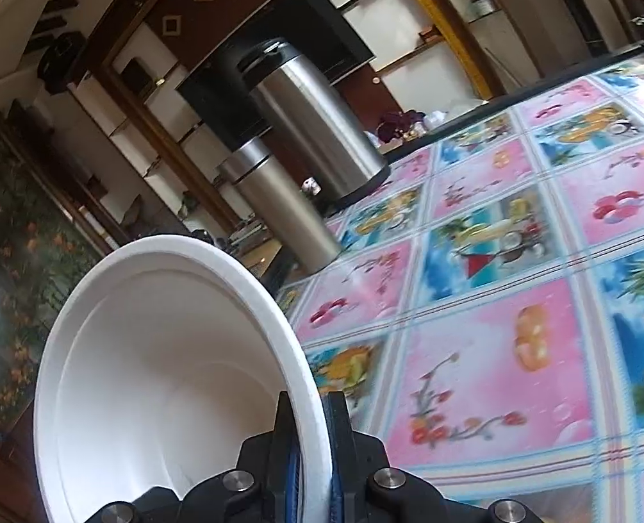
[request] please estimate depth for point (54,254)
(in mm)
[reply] around 2758 mm
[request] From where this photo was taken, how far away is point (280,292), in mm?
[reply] around 540 mm
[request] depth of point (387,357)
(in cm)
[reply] around 29.3 cm
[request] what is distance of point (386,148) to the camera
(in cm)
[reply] around 229.6 cm
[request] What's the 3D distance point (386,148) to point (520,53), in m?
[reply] around 1.027 m
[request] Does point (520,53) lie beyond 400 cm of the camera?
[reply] no
